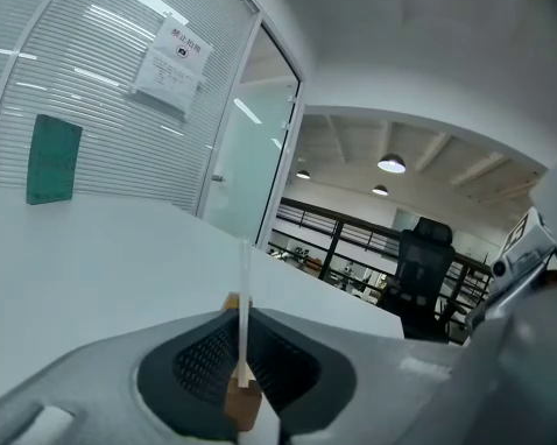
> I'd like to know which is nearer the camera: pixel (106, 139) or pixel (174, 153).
Pixel (106, 139).
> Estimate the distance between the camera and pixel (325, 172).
619.7cm.
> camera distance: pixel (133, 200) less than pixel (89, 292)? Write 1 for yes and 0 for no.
0
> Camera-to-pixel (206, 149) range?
99.8cm.
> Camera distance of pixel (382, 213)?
563.9cm.
